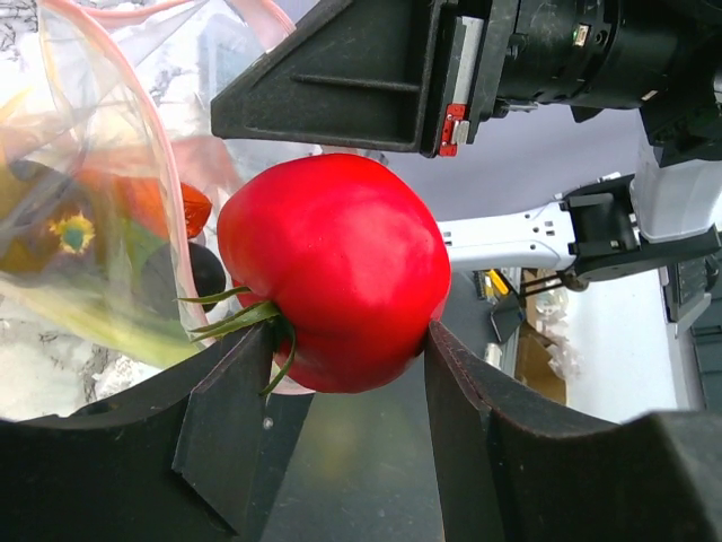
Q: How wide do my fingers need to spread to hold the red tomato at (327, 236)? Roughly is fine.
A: about 6 cm
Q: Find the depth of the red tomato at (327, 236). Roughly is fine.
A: about 12 cm
